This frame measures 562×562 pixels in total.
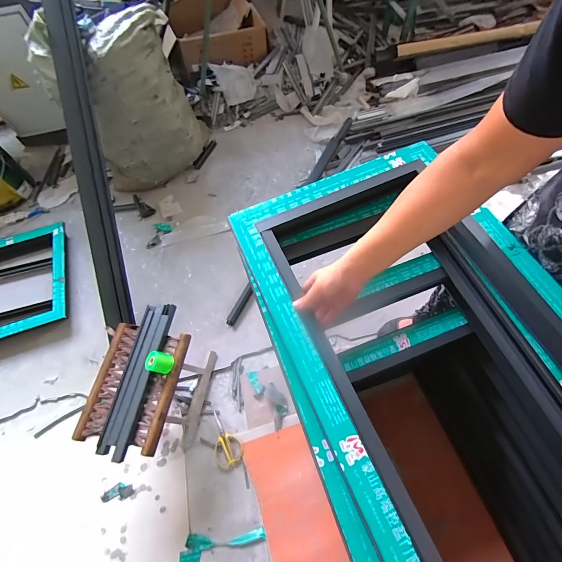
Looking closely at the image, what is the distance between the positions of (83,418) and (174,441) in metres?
0.320

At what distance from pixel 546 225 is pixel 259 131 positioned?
1.578m

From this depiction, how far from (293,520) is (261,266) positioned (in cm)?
83.5

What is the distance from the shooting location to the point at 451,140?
4.891 feet

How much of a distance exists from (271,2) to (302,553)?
9.632 feet

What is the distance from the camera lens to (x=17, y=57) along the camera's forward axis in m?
1.365

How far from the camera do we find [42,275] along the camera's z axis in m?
1.394

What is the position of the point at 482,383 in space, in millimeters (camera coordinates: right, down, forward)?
(534, 271, 802)

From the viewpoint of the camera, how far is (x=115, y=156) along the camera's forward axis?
1327mm

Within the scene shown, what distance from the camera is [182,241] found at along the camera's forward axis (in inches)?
57.50

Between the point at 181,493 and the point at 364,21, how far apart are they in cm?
289.7

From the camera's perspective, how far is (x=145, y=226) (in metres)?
1.493

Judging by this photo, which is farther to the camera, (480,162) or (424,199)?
(424,199)

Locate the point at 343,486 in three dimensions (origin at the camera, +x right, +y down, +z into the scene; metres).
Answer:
(0.097, 0.316, 0.483)

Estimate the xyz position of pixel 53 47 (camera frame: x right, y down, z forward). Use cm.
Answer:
(-74.3, -76.8, 102.0)

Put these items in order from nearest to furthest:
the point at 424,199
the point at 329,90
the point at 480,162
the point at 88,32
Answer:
the point at 480,162 < the point at 424,199 < the point at 88,32 < the point at 329,90

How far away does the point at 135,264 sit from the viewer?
1.411 metres

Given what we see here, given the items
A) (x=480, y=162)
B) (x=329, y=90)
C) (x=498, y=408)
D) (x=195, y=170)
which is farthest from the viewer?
(x=329, y=90)

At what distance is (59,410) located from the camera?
1149mm

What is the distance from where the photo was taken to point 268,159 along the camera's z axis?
1657 millimetres

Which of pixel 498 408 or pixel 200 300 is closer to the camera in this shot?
pixel 498 408

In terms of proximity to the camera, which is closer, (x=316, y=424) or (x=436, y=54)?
(x=316, y=424)

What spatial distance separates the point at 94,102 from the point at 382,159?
3.587 ft
